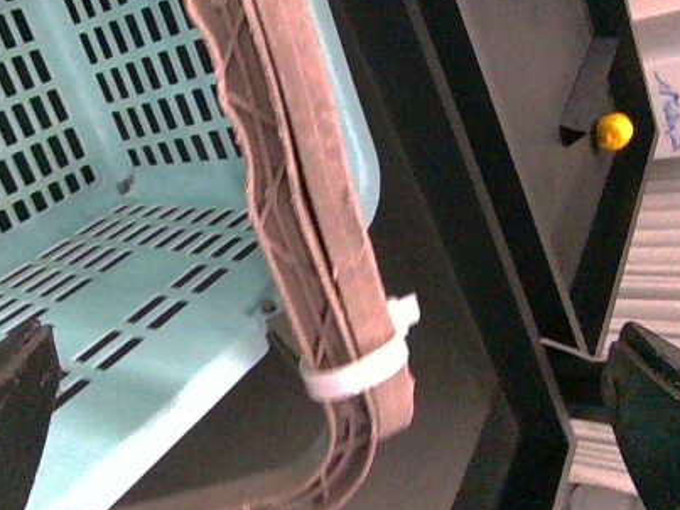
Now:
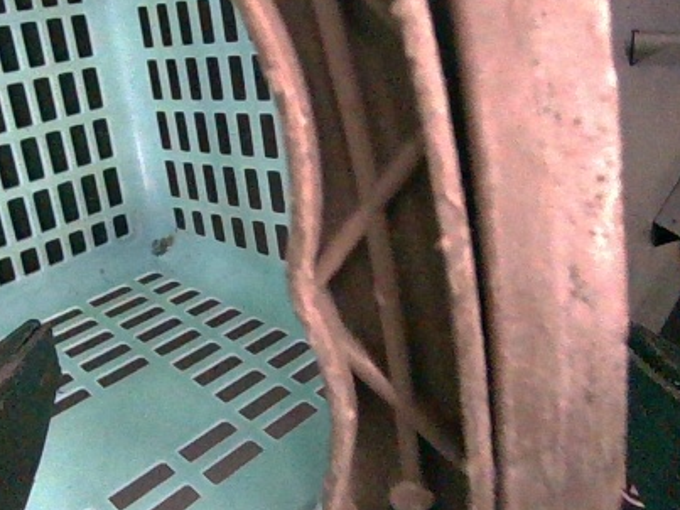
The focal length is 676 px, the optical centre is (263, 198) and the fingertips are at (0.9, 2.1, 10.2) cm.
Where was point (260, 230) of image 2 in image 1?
[198, 141]
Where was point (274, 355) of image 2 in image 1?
[228, 223]
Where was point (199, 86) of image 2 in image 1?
[124, 41]
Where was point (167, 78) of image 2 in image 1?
[98, 43]
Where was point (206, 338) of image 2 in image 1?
[174, 228]
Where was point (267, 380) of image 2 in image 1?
[225, 236]
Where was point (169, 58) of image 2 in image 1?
[96, 26]
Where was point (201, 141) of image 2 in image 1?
[136, 85]
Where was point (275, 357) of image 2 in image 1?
[229, 223]
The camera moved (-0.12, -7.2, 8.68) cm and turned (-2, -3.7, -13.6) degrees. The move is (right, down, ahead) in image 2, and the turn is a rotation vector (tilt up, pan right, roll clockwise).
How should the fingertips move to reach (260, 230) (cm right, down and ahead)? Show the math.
Match in image 1: (198, 141)
Lens distortion: small
Corrected for the turn = (198, 141) rotated by (2, 3.7, 13.6) degrees = (259, 109)
Disparity in y = 109 − 230 = -121 px
Pixels from centre = 109 − 198 = -89 px
Depth = (focal length × move down − pixels from centre × move ahead) ÷ disparity = (676 × (-7.2) − (-89) × 8.68) ÷ (-121) = (-4867.2 − (-772.52)) ÷ (-121) = -4094.68 ÷ (-121) = 33.8 cm
Right of the camera = (x − centre x) × depth ÷ focal length = (260 − 263) × 33.8 ÷ 676 = -0.1 cm
Down from the camera = (y − centre y) × depth ÷ focal length = (230 − 198) × 33.8 ÷ 676 = 1.6 cm
From the fingertips = (right, down, depth) − fingertips = (-0.1, 1.6, 33.8) − (0.9, 2.1, 10.2) = (-1.0, -0.5, 23.6) cm
Between the fingers? no
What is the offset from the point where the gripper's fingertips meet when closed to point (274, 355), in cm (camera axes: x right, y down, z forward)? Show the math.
Match in image 1: (228, 223)
Lens distortion: small
Corrected for the turn = (228, 223) rotated by (2, 3.7, 13.6) degrees = (269, 196)
Disparity in y = 196 − 355 = -159 px
Pixels from centre = 196 − 198 = -2 px
Depth = (focal length × move down − pixels from centre × move ahead) ÷ disparity = (676 × (-7.2) − (-2) × 8.68) ÷ (-159) = (-4867.2 − (-17.36)) ÷ (-159) = -4849.84 ÷ (-159) = 30.5 cm
Right of the camera = (x − centre x) × depth ÷ focal length = (274 − 263) × 30.5 ÷ 676 = 0.5 cm
Down from the camera = (y − centre y) × depth ÷ focal length = (355 − 198) × 30.5 ÷ 676 = 7.1 cm
From the fingertips = (right, down, depth) − fingertips = (0.5, 7.1, 30.5) − (0.9, 2.1, 10.2) = (-0.4, 5.0, 20.3) cm
Between the fingers? no
